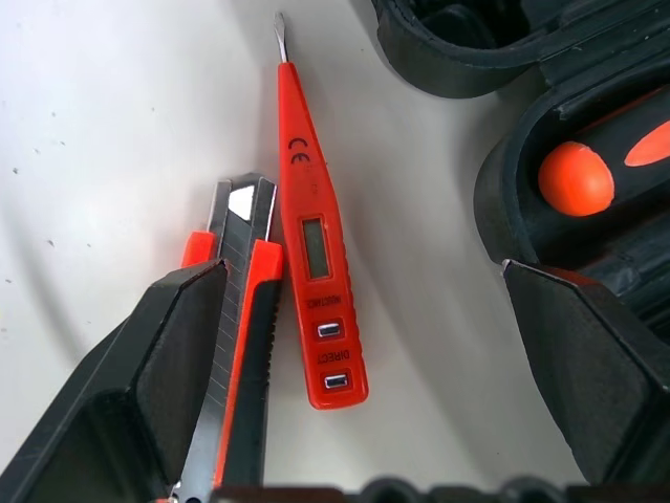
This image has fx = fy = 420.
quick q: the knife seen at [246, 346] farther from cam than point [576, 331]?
yes
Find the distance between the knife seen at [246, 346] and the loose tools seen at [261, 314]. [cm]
1.0 centimeters
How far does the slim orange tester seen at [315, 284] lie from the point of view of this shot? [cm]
11.7 centimeters
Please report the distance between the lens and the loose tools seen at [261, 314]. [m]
0.118 meters
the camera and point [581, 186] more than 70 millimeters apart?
yes
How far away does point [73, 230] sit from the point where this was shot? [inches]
5.2 inches
